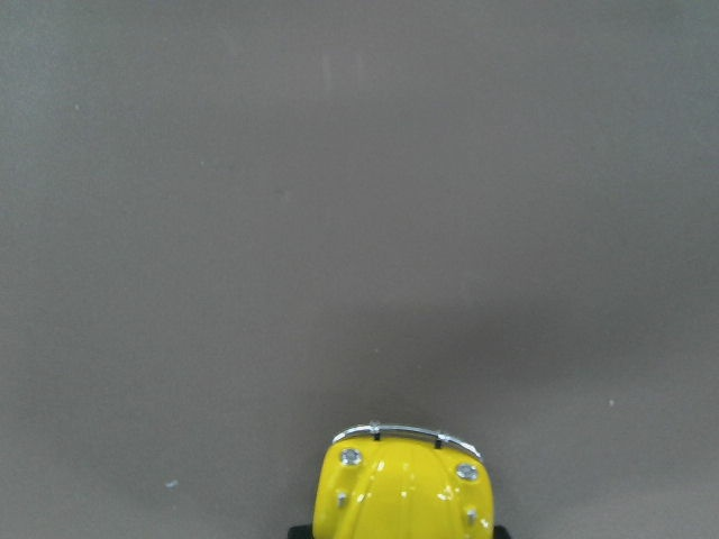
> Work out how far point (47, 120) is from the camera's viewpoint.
7.1 inches.
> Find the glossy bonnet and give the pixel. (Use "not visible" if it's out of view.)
(403, 490)
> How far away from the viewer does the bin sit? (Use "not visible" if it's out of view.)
not visible
